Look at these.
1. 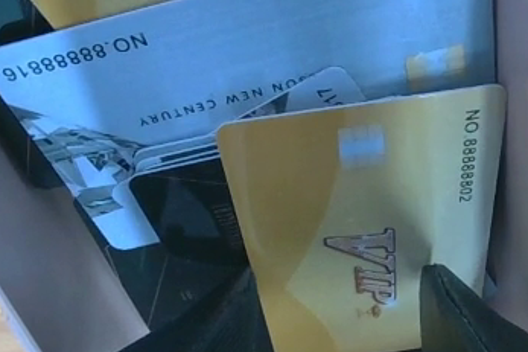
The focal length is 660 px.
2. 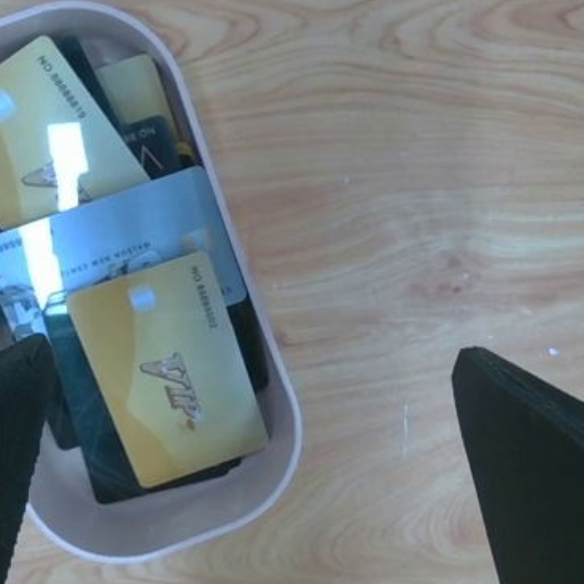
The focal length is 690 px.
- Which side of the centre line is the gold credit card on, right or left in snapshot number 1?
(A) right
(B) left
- A
